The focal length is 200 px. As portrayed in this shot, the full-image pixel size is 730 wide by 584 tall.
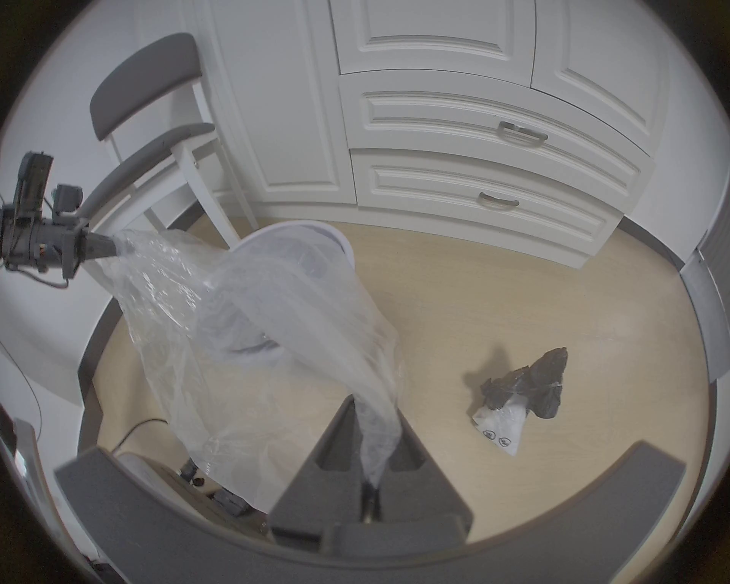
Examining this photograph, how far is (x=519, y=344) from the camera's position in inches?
14.80

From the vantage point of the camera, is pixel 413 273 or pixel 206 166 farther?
pixel 206 166

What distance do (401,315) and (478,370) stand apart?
20.6 centimetres

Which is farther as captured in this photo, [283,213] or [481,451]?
[283,213]

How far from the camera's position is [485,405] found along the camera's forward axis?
0.940ft

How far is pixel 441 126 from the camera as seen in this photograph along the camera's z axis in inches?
12.95

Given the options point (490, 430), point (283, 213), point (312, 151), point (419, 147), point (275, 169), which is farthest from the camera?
point (283, 213)

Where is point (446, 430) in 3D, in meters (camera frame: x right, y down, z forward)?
(0.151, 0.255, 0.303)

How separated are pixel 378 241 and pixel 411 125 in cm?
33.6

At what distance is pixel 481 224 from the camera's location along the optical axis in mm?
510

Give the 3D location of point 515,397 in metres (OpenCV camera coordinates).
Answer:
(0.240, 0.167, 0.245)

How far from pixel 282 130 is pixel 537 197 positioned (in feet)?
2.31

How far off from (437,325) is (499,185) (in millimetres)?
382

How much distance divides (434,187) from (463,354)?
0.42 m

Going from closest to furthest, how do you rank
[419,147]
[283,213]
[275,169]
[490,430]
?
1. [490,430]
2. [419,147]
3. [275,169]
4. [283,213]

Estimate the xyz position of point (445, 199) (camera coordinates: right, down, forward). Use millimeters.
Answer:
(218, -255, 484)

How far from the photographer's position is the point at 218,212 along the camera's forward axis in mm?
311

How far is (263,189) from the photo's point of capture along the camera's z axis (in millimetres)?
626

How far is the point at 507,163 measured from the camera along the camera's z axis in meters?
0.33

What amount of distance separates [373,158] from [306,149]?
7.76 inches

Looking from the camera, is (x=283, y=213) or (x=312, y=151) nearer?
(x=312, y=151)

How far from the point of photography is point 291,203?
26.18 inches

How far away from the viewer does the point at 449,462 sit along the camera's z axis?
268mm
